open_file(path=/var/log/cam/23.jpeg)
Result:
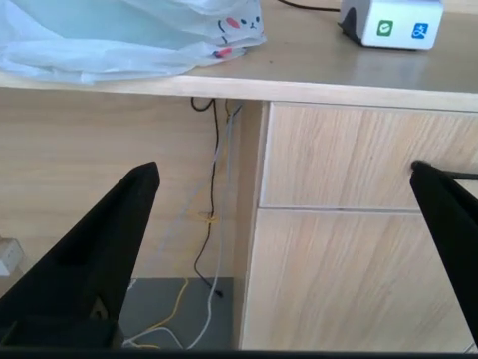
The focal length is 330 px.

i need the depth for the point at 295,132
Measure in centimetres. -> 31.8 cm
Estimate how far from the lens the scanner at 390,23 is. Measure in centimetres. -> 37.9 cm
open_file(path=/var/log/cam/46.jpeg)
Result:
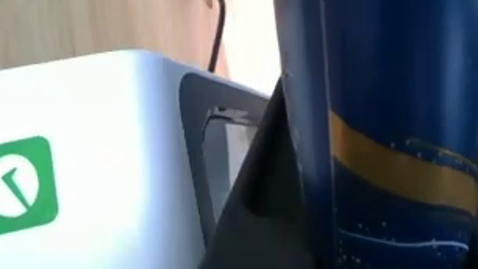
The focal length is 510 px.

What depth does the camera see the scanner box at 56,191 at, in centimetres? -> 12.1 cm
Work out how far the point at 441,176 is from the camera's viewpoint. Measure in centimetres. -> 5.9 cm
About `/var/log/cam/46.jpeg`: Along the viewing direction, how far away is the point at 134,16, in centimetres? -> 29.8 cm
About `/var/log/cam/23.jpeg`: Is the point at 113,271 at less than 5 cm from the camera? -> nope
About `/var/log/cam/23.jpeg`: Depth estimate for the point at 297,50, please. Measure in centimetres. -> 36.4 cm
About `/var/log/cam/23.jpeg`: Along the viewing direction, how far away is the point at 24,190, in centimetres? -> 96.1 cm
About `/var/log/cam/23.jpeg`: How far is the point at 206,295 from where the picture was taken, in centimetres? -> 112.2 cm
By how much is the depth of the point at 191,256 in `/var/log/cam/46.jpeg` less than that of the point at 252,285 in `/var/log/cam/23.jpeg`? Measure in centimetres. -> 34.8 cm
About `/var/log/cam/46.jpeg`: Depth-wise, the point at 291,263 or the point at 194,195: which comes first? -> the point at 291,263
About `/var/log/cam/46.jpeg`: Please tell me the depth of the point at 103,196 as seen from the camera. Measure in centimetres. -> 12.0 cm
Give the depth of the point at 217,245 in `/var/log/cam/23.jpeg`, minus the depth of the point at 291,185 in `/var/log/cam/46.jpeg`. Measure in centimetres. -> 99.2 cm
